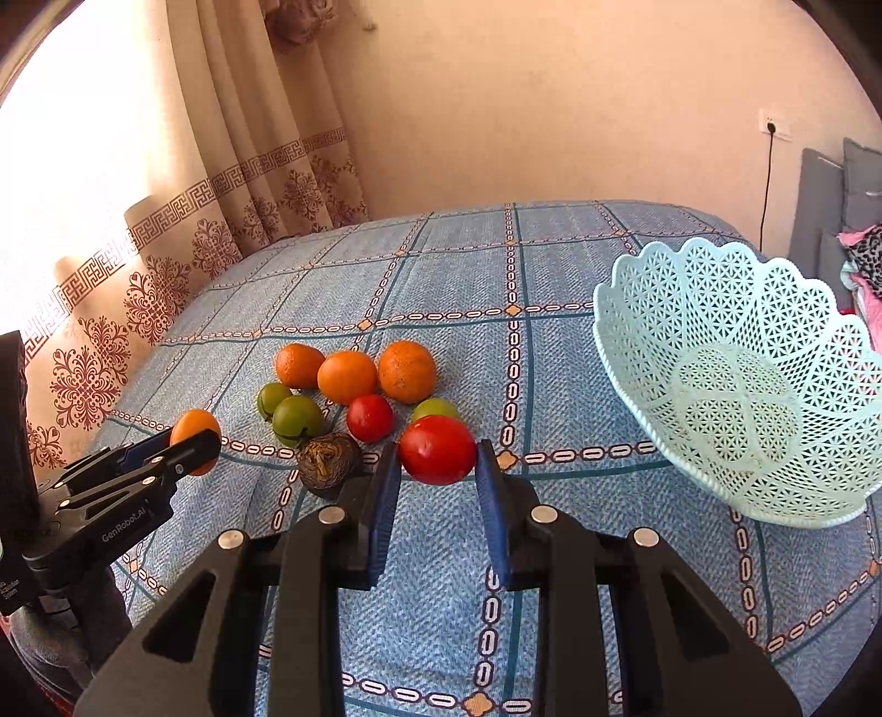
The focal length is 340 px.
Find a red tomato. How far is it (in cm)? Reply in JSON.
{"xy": [436, 449], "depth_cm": 11.4}
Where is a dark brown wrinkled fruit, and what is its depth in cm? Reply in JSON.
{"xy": [329, 459], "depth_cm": 17.7}
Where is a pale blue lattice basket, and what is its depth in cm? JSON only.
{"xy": [684, 332], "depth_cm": 19.6}
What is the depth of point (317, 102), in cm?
79.9
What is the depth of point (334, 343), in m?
0.291
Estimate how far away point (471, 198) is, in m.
1.054
